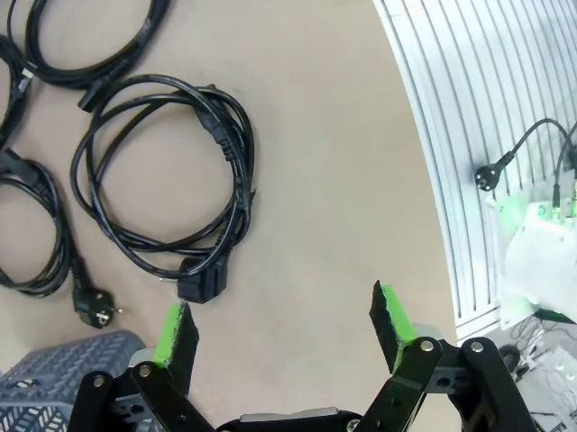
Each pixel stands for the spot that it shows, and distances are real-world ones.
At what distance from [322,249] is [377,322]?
0.148 metres

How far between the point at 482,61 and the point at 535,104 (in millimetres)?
123

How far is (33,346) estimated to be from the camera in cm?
29.2

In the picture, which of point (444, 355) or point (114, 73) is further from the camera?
point (114, 73)

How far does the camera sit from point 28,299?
279mm

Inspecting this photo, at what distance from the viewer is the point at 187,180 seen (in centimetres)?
26.0

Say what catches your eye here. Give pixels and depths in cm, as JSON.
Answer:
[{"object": "plug", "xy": [199, 286], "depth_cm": 24.8}]

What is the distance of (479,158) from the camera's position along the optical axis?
0.413 meters

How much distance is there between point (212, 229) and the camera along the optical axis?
0.850 feet

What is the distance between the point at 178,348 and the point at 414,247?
23.1cm

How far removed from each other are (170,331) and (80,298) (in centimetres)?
19.8

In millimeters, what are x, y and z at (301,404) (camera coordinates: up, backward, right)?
(-200, -318, 13)

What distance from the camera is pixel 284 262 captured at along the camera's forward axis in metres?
0.279

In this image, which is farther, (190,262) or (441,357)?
(190,262)

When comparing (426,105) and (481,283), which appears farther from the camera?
(481,283)

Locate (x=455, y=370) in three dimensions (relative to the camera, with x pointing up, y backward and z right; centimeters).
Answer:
(-4.7, -8.6, 5.2)

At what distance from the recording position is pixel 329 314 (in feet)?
0.962

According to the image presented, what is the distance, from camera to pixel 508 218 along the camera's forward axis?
16.57 inches
